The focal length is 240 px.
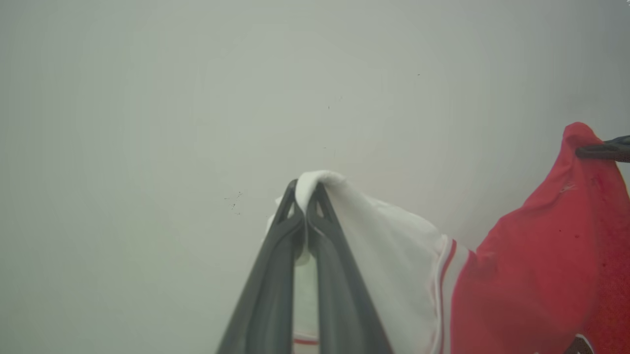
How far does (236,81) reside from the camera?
35.0 cm

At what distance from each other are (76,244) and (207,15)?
1.251ft

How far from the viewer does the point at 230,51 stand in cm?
34.7

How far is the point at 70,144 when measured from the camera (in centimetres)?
32.8

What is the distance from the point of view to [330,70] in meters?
0.36

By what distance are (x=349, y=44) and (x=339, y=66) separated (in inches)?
1.39

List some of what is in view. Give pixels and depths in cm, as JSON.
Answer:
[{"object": "plain pale backdrop", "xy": [147, 98], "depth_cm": 33.7}]

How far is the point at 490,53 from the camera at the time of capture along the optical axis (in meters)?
0.36

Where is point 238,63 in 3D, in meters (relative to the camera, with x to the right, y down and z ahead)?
(-0.112, -0.153, 0.349)

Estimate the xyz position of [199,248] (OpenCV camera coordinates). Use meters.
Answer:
(-0.181, 0.124, 0.370)

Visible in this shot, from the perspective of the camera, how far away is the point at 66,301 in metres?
0.33

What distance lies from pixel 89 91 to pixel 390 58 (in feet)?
1.44

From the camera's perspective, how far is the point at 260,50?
1.150 feet

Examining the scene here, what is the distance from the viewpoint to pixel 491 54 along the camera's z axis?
358 mm

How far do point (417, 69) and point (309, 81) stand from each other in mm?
165
